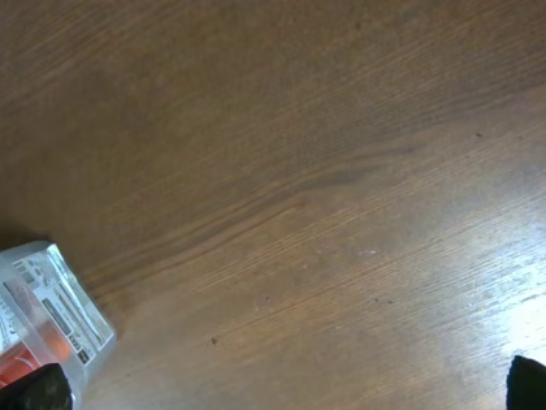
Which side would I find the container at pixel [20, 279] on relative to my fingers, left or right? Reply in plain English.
For the container at pixel [20, 279], it's left.
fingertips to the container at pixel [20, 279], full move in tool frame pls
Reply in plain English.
It's 17.4 cm to the left, 7.8 cm down and 17.6 cm forward in the gripper's frame.
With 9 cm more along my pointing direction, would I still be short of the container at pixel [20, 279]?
Yep.
